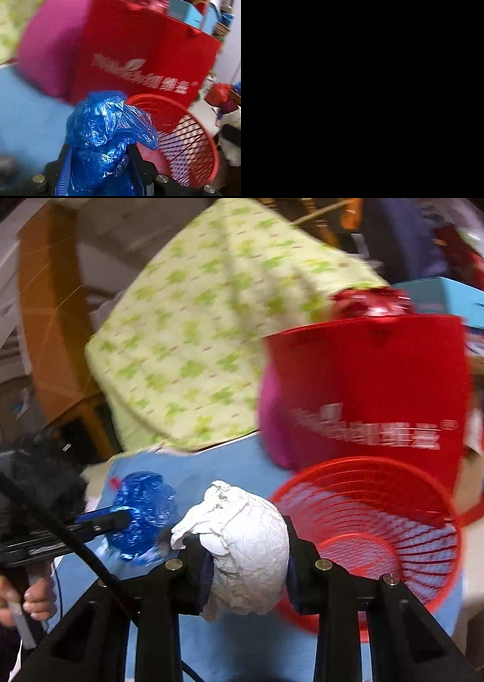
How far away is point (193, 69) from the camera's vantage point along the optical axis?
1.211 ft

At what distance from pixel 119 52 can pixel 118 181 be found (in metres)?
0.29

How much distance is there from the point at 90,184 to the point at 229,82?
8.381ft

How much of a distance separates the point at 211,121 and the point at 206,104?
1.276 feet

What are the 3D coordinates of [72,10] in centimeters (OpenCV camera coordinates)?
(-14.6, -28.6, 45.3)

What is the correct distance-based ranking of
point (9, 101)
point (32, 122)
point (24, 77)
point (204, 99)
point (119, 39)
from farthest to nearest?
point (204, 99) > point (24, 77) > point (9, 101) > point (32, 122) > point (119, 39)

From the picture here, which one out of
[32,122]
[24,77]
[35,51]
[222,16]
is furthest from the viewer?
[222,16]

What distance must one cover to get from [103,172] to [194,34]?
12.88 inches

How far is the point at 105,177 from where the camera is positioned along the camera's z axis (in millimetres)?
100

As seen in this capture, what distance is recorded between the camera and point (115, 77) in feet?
1.27

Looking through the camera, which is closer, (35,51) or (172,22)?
(172,22)

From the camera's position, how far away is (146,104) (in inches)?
15.07

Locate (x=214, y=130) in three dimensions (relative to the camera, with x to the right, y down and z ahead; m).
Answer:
(0.982, 0.315, 1.454)

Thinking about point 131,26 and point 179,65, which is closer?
point 131,26

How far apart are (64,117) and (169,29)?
35.0 cm

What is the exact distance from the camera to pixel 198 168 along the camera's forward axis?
0.31 metres

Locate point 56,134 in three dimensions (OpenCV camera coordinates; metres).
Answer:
(-0.158, 0.091, 0.378)

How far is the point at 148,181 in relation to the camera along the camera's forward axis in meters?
0.08

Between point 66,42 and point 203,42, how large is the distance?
0.37m

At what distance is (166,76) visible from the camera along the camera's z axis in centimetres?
37.2

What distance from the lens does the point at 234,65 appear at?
1914 millimetres

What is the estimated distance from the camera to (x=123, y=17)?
0.30 m

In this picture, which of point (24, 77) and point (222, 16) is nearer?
point (24, 77)
